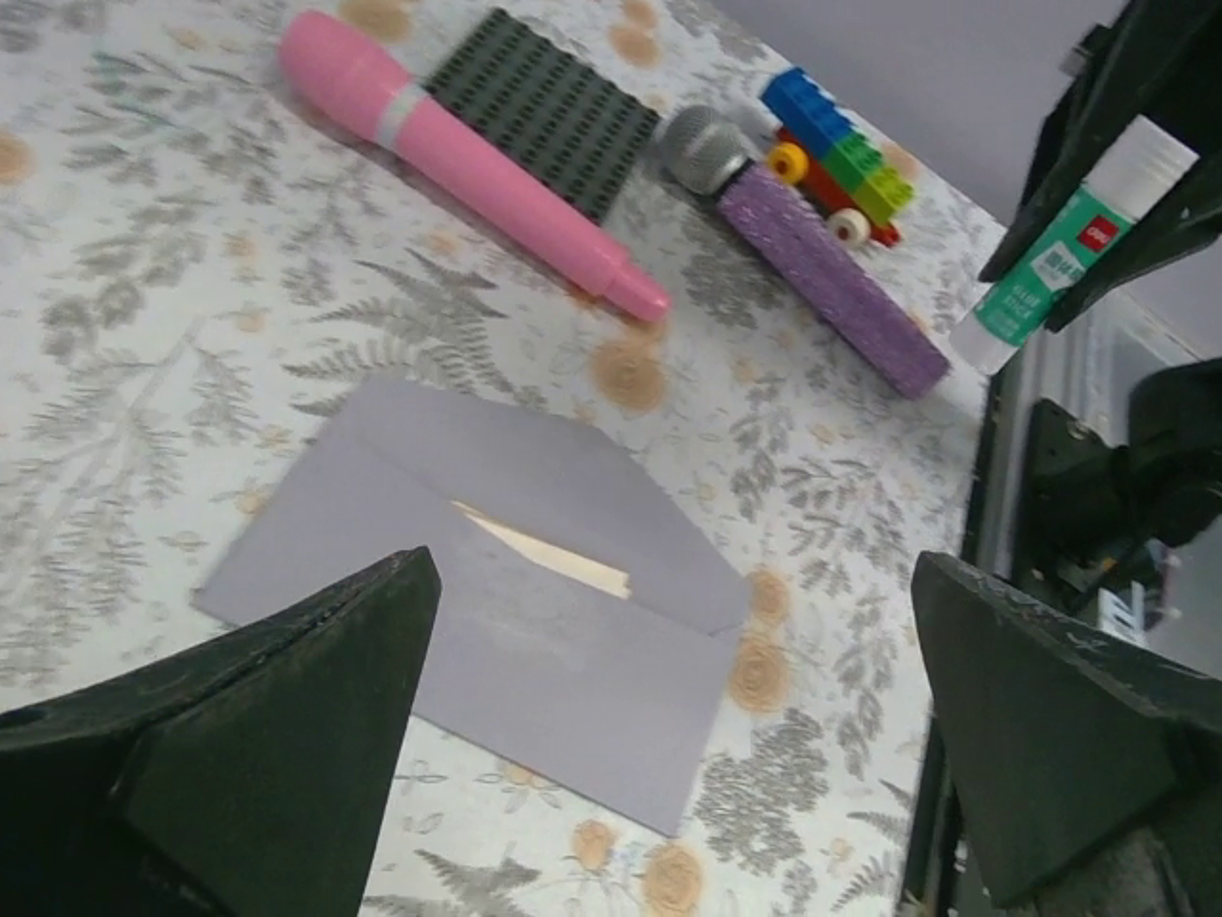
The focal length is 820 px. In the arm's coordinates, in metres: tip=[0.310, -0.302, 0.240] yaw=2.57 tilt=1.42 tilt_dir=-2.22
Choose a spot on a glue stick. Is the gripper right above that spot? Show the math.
Glue stick: at (1144, 163)
Spot straight below the gripper: (427, 771)
Error right in the image: about 0.118 m
Error up in the image: about 0.120 m
Image right, in the arm's axes = (cos(yaw), sin(yaw)) = (cos(2.57), sin(2.57)) = (-0.841, 0.541)
Image up, in the arm's axes = (-sin(yaw), cos(yaw)) = (-0.541, -0.841)
Move = error right * image right + error up * image up = 0.118 * (-0.841, 0.541) + 0.120 * (-0.541, -0.841) = (-0.164, -0.037) m
Goal = tip + move = (0.310, -0.302) + (-0.164, -0.037) = (0.146, -0.339) m
Distance to move = sqrt((-0.164)^2 + (-0.037)^2) = 0.168 m
Lined up (within 0.02 m)? 0.168 >= 0.02, so no
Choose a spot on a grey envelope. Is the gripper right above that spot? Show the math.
Grey envelope: at (571, 673)
Spot straight below the gripper: (427, 771)
Error right in the image: about 0.055 m
Error up in the image: about 0.045 m
Image right, in the arm's axes = (cos(yaw), sin(yaw)) = (cos(2.57), sin(2.57)) = (-0.841, 0.541)
Image up, in the arm's axes = (-sin(yaw), cos(yaw)) = (-0.541, -0.841)
Move = error right * image right + error up * image up = 0.055 * (-0.841, 0.541) + 0.045 * (-0.541, -0.841) = (-0.071, -0.008) m
Goal = tip + move = (0.310, -0.302) + (-0.071, -0.008) = (0.239, -0.310) m
Distance to move = sqrt((-0.071)^2 + (-0.008)^2) = 0.071 m
Lined up (within 0.02 m)? 0.071 >= 0.02, so no
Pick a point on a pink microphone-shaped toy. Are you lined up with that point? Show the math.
Pink microphone-shaped toy: at (346, 75)
Spot straight below the gripper: (427, 771)
Error right in the image: about -0.098 m
Error up in the image: about 0.316 m
Image right, in the arm's axes = (cos(yaw), sin(yaw)) = (cos(2.57), sin(2.57)) = (-0.841, 0.541)
Image up, in the arm's axes = (-sin(yaw), cos(yaw)) = (-0.541, -0.841)
Move = error right * image right + error up * image up = -0.098 * (-0.841, 0.541) + 0.316 * (-0.541, -0.841) = (-0.089, -0.319) m
Goal = tip + move = (0.310, -0.302) + (-0.089, -0.319) = (0.221, -0.621) m
Distance to move = sqrt((-0.089)^2 + (-0.319)^2) = 0.331 m
Lined up (within 0.02 m)? 0.331 >= 0.02, so no
